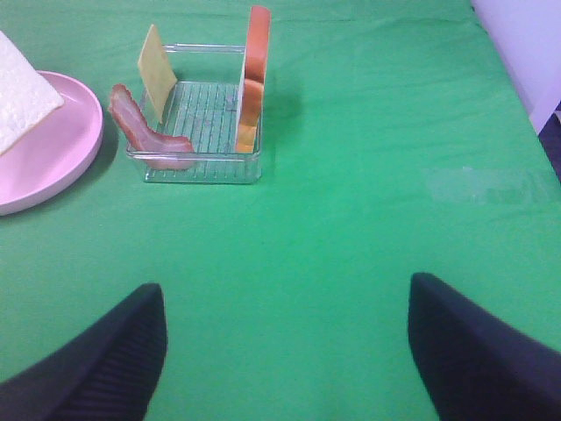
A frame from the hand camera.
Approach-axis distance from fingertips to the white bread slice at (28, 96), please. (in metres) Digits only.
0.337
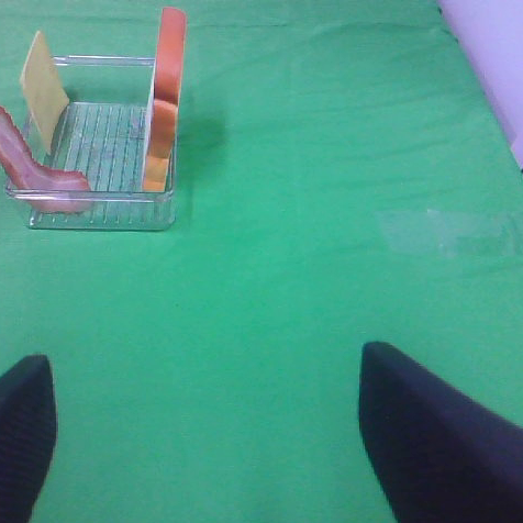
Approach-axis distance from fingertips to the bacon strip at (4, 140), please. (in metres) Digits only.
0.330
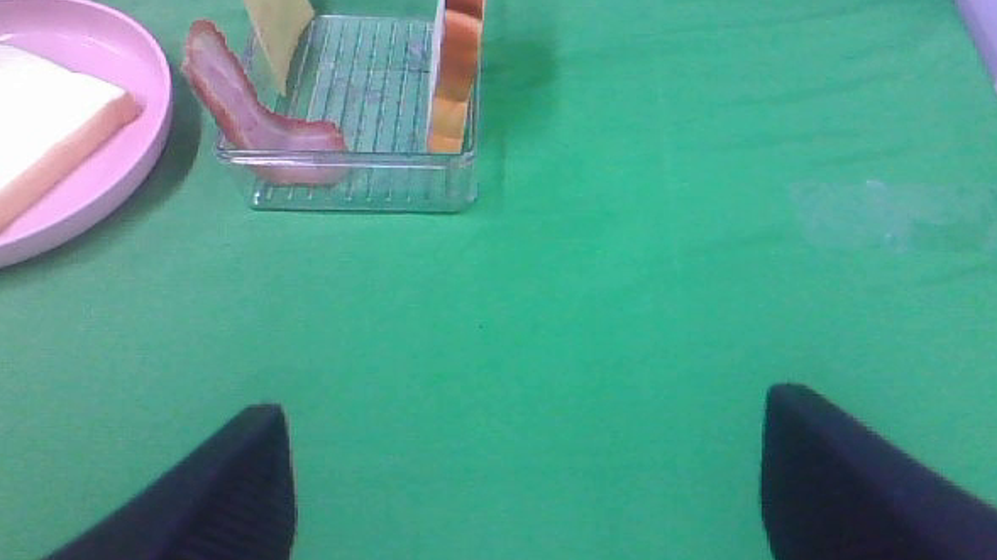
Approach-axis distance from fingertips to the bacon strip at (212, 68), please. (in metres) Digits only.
0.328
